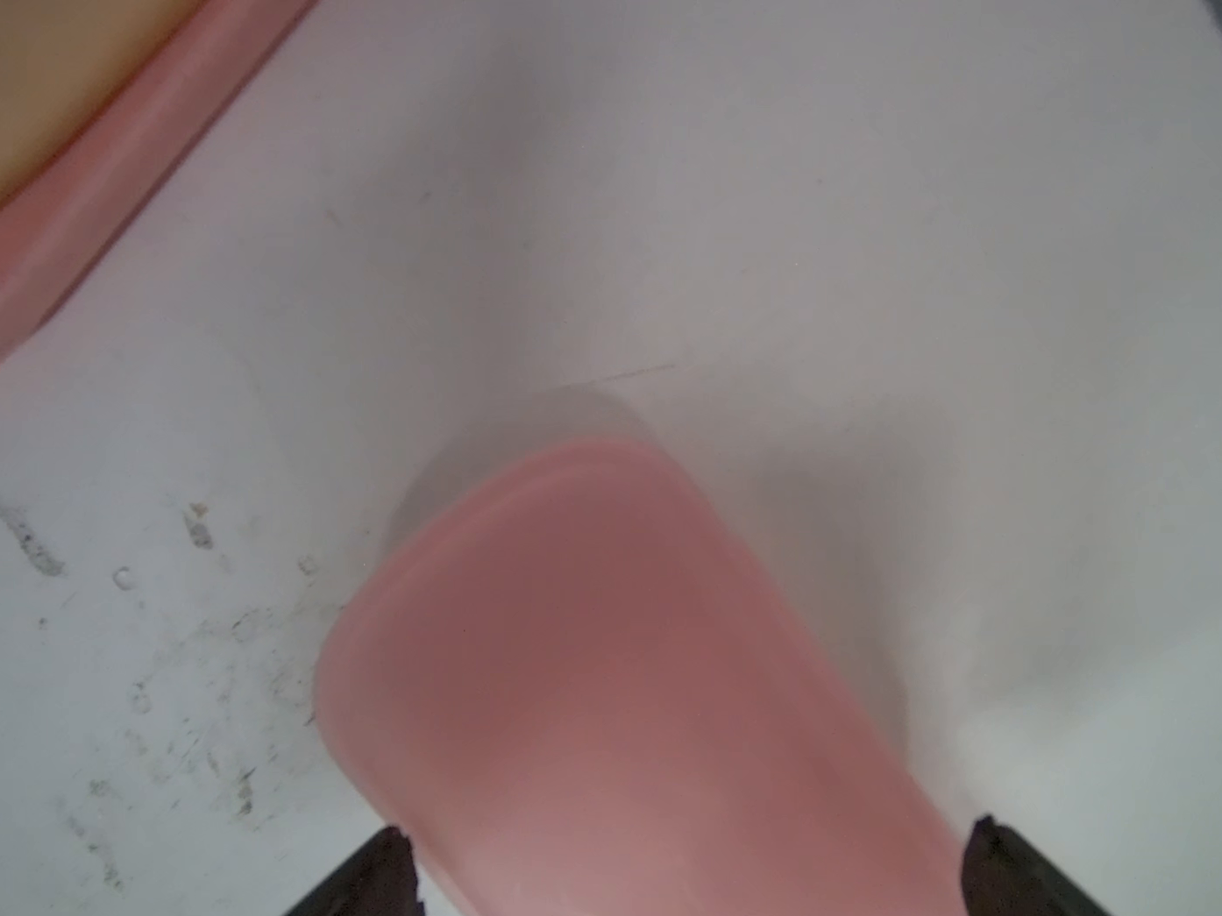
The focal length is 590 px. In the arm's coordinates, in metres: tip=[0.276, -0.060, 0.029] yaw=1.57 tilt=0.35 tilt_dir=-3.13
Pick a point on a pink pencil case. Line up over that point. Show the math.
Pink pencil case: at (584, 703)
Where the gripper would land: (691, 795)
Offset right in the picture ≈ -0.020 m
Offset up in the picture ≈ 0.017 m
Picture right, in the arm's axes = (cos(yaw), sin(yaw)) = (cos(1.57), sin(1.57)) = (0.001, 1.000)
Picture up, in the arm's axes = (-sin(yaw), cos(yaw)) = (-1.000, 0.001)
Move = offset right × picture right + offset up × picture up = -0.020 × (0.001, 1.000) + 0.017 × (-1.000, 0.001) = (-0.017, -0.020) m
Target = tip + move = (0.276, -0.060) + (-0.017, -0.020) = (0.259, -0.080) m
Distance to move = √((-0.017)² + (-0.020)²) = 0.026 m
Lined up before the move (within 0.02 m)? 0.026 ≥ 0.02, so no
